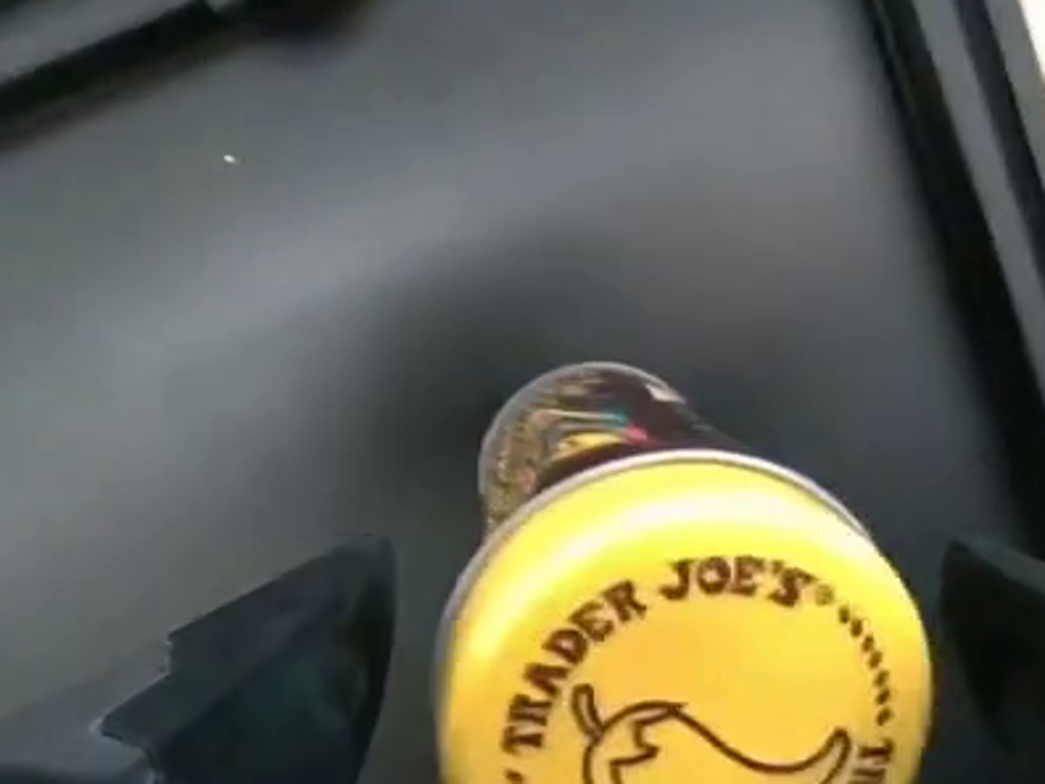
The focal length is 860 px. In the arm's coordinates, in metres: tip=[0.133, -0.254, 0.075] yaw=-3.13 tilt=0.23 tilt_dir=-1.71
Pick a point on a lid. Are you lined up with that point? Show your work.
Lid: pixel (684, 695)
Spot straight below the gripper: (677, 570)
Gap right in the picture ≈ -0.004 m
Gap up in the picture ≈ -0.003 m
Picture right, in the arm's axes = (cos(yaw), sin(yaw)) = (cos(-3.13), sin(-3.13)) = (-1.000, -0.012)
Picture up, in the arm's axes = (-sin(yaw), cos(yaw)) = (0.012, -1.000)
Move = gap right × picture right + gap up × picture up = -0.004 × (-1.000, -0.012) + (-0.003) × (0.012, -1.000) = (0.004, 0.003) m
Target = tip + move = (0.133, -0.254) + (0.004, 0.003) = (0.137, -0.251) m
Length of the move = √(0.004² + 0.003²) = 0.005 m
Lined up (within 0.02 m)? 0.005 < 0.02, so yes
